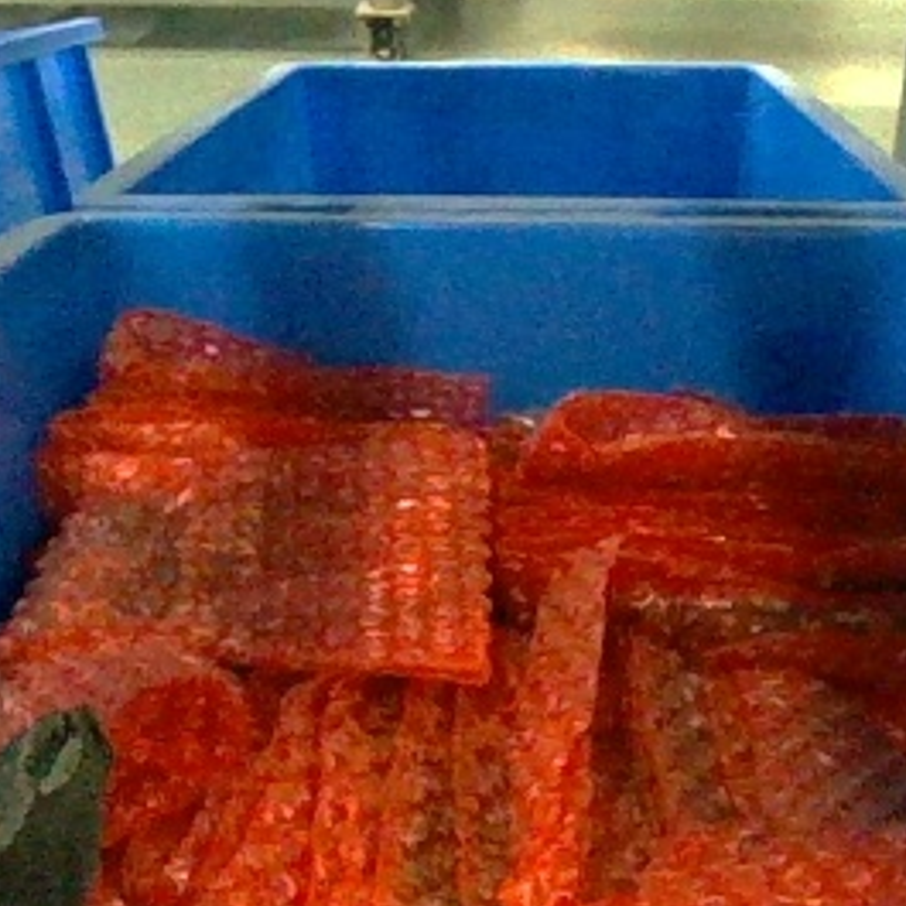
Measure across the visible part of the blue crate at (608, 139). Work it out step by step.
Physical size ≈ 35.5 cm
Edge pixels: (184, 132), (874, 144)
Apparent size = √((874 - 184)² + (144 - 132)²) = 690 px
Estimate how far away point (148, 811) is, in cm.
31.0
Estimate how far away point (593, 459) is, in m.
0.44
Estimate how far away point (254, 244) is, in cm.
52.3
